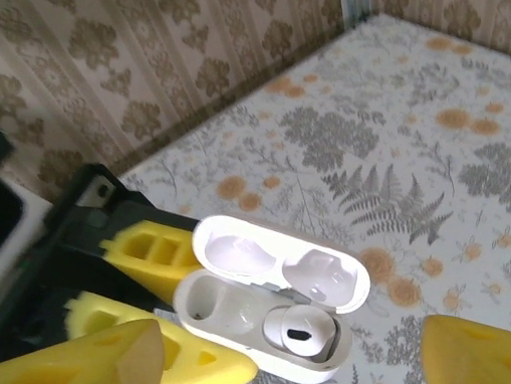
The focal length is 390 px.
| the white charging case at (263, 267) left-right offset relative to the gripper | Left 0.4 inches. |
| the white earbud at (301, 329) axial distance ahead of gripper | 0.9 inches. |
| the white charging case at (263, 267) forward separation from the fingertips along the gripper's pointing direction | 1.5 inches. |
